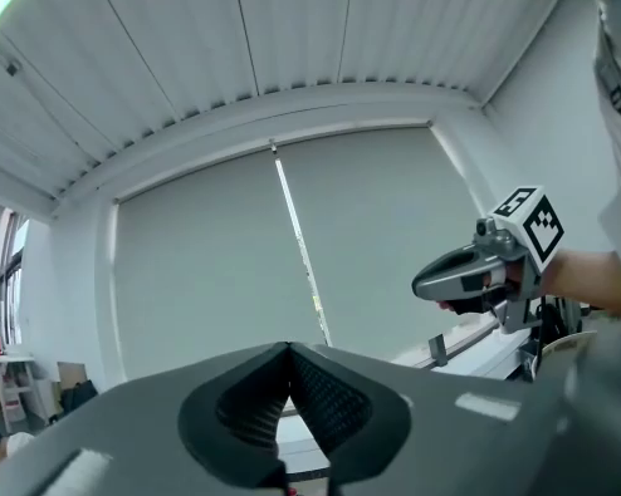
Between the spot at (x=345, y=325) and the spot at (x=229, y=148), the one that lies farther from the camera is the spot at (x=229, y=148).
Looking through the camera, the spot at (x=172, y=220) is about 4.5 feet away.
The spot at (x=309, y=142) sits 5.4 feet from the camera.
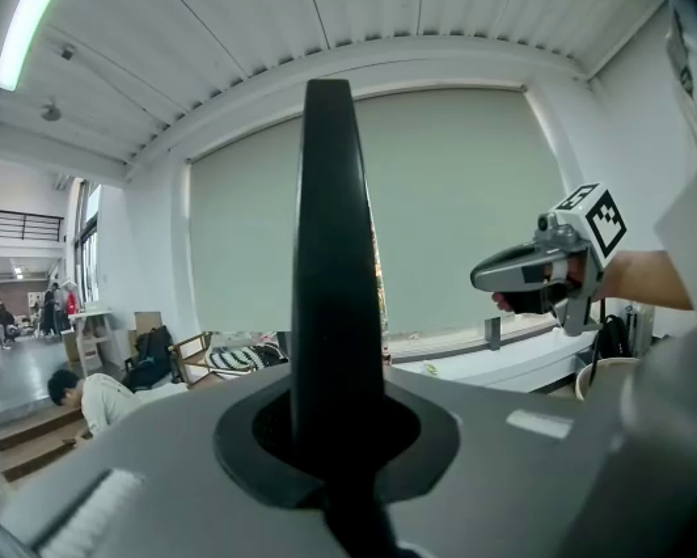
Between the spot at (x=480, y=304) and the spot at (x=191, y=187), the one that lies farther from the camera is the spot at (x=191, y=187).
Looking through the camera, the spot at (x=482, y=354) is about 4.4 feet away.
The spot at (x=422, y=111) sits 4.1 feet from the camera.
